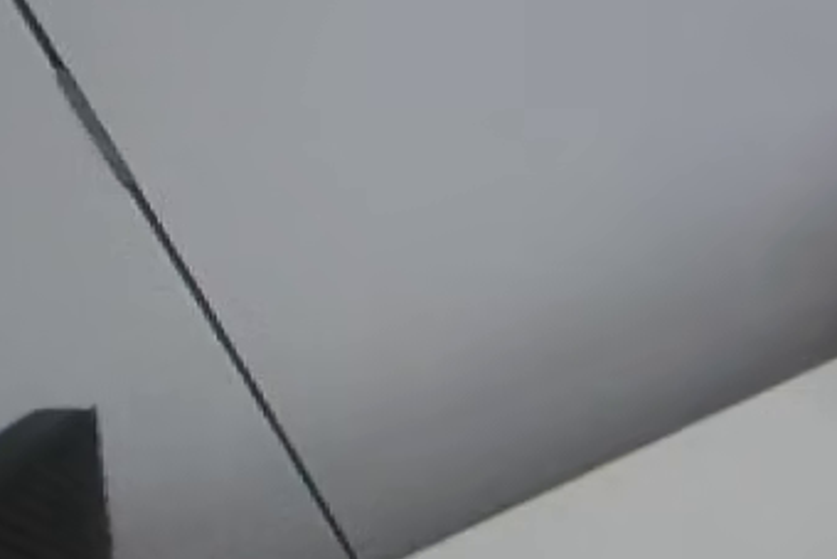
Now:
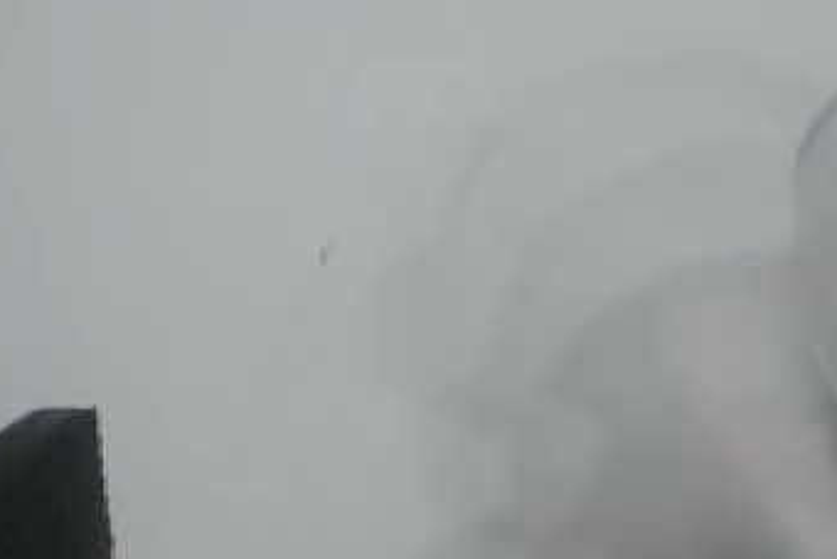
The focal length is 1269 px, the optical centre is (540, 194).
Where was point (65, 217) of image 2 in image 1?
out of view
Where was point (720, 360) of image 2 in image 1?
out of view
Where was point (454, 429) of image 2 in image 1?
out of view
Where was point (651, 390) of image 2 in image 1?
out of view
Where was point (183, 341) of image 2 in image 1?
out of view
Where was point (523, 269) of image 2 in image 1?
out of view
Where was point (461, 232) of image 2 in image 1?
out of view
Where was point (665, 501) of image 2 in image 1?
out of view
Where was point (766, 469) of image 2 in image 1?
out of view
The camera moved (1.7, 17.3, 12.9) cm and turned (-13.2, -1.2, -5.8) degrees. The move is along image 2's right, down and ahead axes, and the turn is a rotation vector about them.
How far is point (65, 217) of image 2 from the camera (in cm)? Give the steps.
Same point in image 1: out of view, so can't triangulate
Depth ≈ 23.6 cm
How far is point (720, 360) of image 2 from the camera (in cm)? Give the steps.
Same point in image 1: out of view, so can't triangulate
Depth ≈ 19.0 cm
